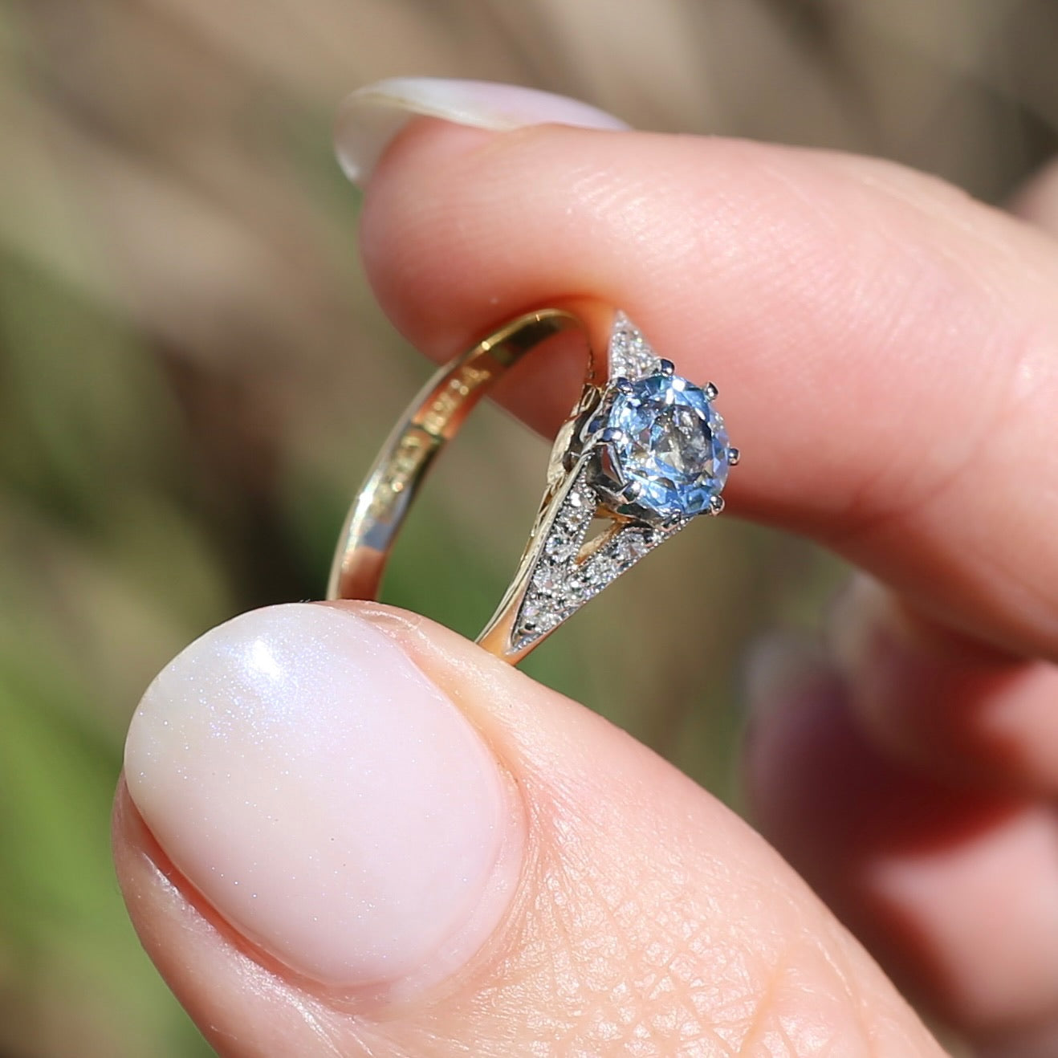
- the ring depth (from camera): 6.1 centimeters
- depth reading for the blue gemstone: 6.2 centimeters
